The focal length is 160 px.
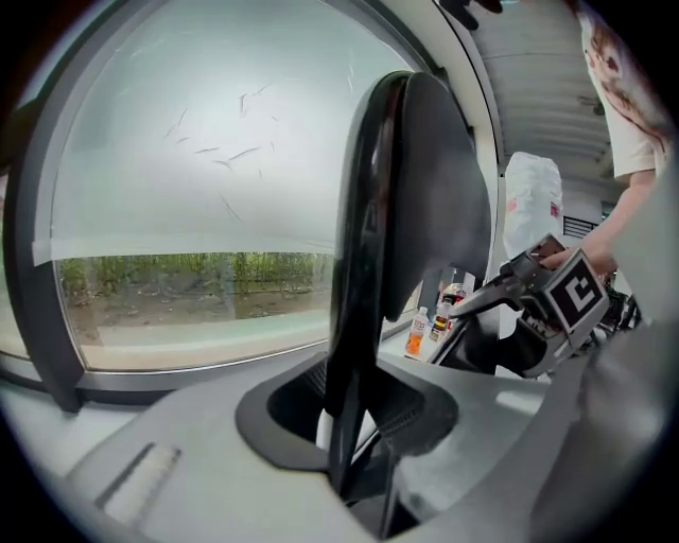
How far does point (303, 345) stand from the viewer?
515mm

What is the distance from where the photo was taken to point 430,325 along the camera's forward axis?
91.9 cm

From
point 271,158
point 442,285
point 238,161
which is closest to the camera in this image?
point 238,161

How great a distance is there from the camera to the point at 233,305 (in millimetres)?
374

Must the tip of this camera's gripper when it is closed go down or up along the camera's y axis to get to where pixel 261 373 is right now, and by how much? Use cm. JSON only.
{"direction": "down", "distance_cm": 21.4}

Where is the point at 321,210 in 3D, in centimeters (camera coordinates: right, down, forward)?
(-5.6, -18.1, 43.7)

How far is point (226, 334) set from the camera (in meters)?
0.372

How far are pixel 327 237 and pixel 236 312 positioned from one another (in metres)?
0.334

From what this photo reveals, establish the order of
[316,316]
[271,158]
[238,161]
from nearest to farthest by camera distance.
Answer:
[238,161] → [271,158] → [316,316]

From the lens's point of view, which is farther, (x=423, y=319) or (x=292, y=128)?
(x=423, y=319)

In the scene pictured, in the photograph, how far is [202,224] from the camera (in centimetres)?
26.7

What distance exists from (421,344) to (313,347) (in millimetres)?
532

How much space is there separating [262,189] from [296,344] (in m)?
0.473

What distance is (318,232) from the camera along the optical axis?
448 mm

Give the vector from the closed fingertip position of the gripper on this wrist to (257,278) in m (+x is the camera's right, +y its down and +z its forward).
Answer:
(-0.233, -0.041, 0.288)

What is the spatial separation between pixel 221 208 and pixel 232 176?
7.6cm

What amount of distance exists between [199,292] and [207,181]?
0.254m

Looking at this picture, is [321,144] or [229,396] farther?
[321,144]

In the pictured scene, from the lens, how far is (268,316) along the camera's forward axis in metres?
0.441

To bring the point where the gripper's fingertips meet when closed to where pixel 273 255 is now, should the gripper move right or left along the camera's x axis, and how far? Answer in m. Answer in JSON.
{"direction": "left", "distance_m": 0.190}

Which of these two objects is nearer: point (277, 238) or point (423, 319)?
point (277, 238)

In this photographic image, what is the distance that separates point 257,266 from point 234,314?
5.73 inches

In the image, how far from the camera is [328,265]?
0.527m

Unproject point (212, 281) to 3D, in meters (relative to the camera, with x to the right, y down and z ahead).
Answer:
(-0.313, 0.019, 0.328)

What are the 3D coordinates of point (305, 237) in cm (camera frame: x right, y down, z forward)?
(-10.0, -10.0, 42.3)

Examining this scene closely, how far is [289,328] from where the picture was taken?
489mm

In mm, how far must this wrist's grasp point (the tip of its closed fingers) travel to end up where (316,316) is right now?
462
